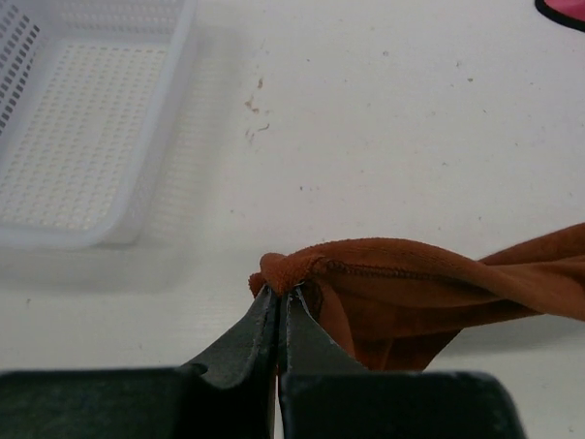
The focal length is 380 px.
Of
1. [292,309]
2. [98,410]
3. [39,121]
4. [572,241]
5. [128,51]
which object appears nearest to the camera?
[98,410]

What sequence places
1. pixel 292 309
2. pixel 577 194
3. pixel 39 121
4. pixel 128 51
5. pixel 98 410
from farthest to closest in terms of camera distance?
1. pixel 128 51
2. pixel 39 121
3. pixel 577 194
4. pixel 292 309
5. pixel 98 410

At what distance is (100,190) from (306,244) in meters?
0.238

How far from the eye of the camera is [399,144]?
0.420 m

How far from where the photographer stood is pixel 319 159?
42.0cm

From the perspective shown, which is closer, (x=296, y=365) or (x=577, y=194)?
(x=296, y=365)

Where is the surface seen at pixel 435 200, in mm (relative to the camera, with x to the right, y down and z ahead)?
(150, -20, 391)

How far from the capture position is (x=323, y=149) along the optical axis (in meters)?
0.424

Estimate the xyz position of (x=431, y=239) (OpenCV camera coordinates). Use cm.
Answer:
(14.0, 2.0, 37.4)

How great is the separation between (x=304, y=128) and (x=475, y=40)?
0.826ft

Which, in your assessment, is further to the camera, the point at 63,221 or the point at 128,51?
the point at 128,51

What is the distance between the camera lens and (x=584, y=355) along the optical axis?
1.057 ft

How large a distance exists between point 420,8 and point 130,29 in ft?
1.256

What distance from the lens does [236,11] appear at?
1.707ft

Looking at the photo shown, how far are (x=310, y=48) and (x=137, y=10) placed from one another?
0.219 m

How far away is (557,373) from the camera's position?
318mm

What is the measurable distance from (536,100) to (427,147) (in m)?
0.147

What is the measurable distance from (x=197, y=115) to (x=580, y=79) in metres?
0.459

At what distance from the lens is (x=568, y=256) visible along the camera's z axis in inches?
13.69

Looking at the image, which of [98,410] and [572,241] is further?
[572,241]

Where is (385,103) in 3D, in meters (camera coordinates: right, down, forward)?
(0.110, -0.137, 0.443)

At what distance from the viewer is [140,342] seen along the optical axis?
35.8 centimetres

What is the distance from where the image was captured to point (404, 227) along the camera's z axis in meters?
0.382
